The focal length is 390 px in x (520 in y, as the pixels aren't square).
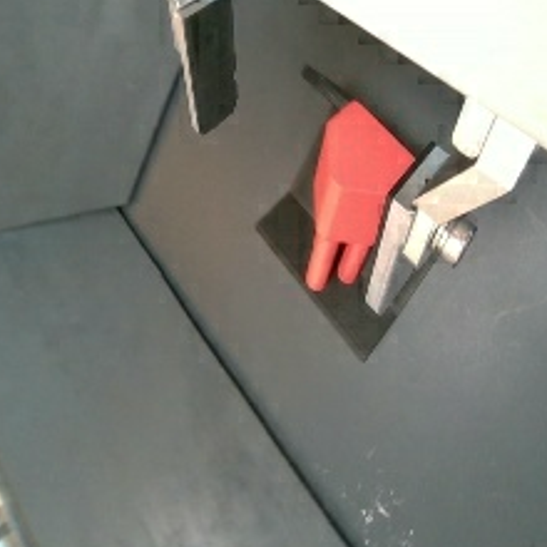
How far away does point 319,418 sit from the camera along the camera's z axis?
1.159 feet

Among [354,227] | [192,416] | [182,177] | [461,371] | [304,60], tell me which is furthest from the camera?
[182,177]

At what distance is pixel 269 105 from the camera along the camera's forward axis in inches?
13.62

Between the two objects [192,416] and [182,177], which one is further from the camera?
[182,177]

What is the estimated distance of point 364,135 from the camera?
0.231 metres

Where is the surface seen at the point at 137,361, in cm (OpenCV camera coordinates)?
(-13.7, 6.7, 39.1)

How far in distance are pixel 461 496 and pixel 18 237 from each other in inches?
18.88

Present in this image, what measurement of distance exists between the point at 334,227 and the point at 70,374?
0.969 feet

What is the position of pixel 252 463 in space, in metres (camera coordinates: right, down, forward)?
(-0.020, 0.132, 0.362)

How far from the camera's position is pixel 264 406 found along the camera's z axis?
0.381m

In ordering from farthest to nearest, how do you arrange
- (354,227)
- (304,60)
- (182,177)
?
(182,177) → (304,60) → (354,227)

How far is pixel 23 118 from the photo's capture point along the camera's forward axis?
0.385 metres

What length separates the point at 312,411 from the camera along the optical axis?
0.357 meters

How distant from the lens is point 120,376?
38.5cm

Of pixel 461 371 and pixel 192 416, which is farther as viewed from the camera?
pixel 192 416

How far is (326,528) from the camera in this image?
13.59 inches

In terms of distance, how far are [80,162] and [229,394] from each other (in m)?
0.245

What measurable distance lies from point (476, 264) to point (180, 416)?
0.276 m

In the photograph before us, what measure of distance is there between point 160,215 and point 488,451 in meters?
0.347

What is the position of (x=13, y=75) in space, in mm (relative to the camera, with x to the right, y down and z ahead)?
(-251, -144, 367)

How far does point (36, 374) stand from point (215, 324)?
18.0cm

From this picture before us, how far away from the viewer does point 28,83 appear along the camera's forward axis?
372mm

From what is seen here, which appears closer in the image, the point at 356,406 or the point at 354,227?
the point at 354,227
